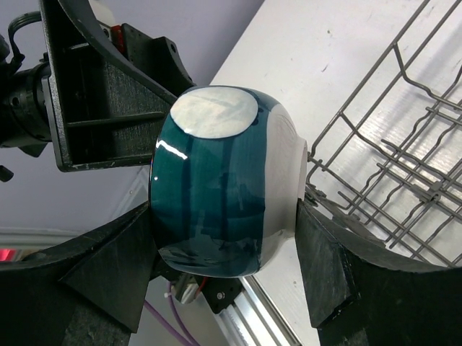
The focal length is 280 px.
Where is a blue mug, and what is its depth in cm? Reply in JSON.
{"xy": [228, 174], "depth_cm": 12.0}
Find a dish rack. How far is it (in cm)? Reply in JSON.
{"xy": [388, 151], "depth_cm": 35.1}
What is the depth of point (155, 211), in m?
0.127
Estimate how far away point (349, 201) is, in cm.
36.2
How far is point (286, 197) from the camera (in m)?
0.138
